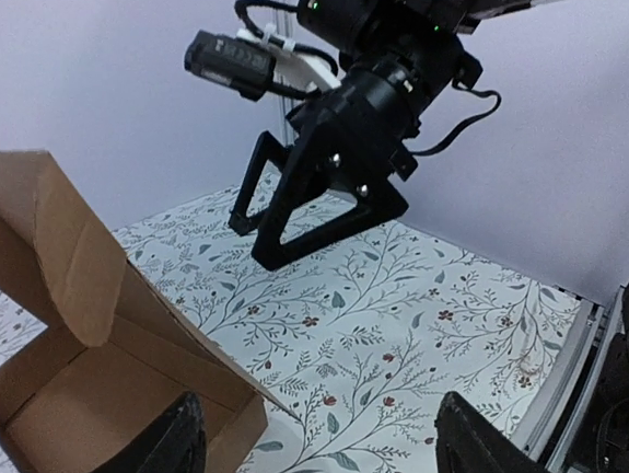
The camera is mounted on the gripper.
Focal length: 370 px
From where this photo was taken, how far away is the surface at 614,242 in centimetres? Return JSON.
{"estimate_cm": 41.3}
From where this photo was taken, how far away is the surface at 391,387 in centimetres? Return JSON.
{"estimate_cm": 34.5}
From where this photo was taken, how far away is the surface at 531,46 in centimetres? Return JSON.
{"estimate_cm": 40.4}
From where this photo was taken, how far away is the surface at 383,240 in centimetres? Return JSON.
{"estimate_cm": 58.1}
